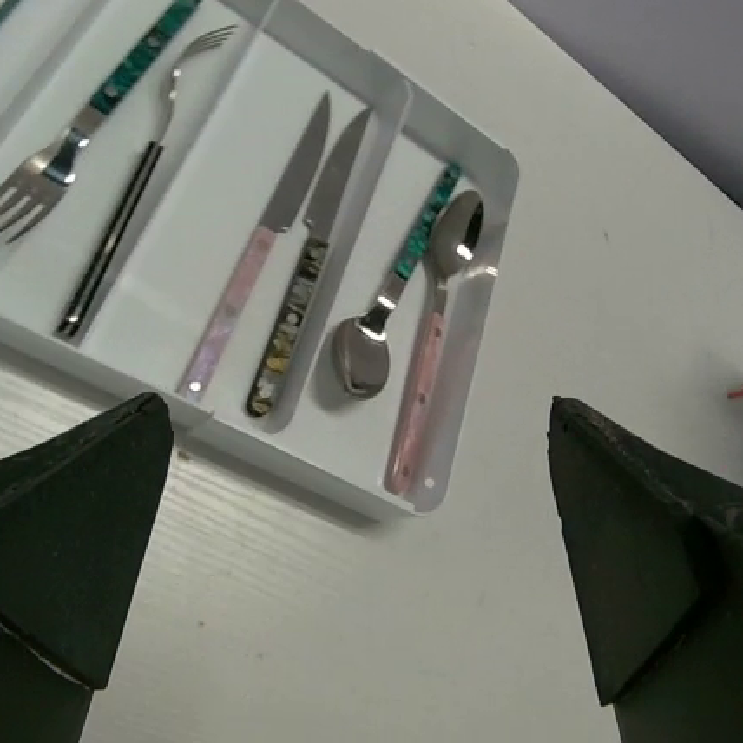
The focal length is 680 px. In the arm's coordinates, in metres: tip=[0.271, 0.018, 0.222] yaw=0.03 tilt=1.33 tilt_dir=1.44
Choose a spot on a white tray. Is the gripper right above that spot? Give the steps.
White tray: pixel (273, 453)
Spot straight below the gripper: (116, 517)
Offset right in the image: about 0.063 m
Offset up in the image: about 0.032 m
Image right, in the arm's axes = (cos(yaw), sin(yaw)) = (cos(0.03), sin(0.03)) = (1.000, 0.030)
Image up, in the arm's axes = (-sin(yaw), cos(yaw)) = (-0.030, 1.000)
Move = offset right * image right + offset up * image up = 0.063 * (1.000, 0.030) + 0.032 * (-0.030, 1.000) = (0.062, 0.034) m
Goal = tip + move = (0.271, 0.018) + (0.062, 0.034) = (0.333, 0.052) m
Length of the move = sqrt(0.062^2 + 0.034^2) = 0.071 m
Lined up (within 0.02 m)? 0.071 >= 0.02, so no
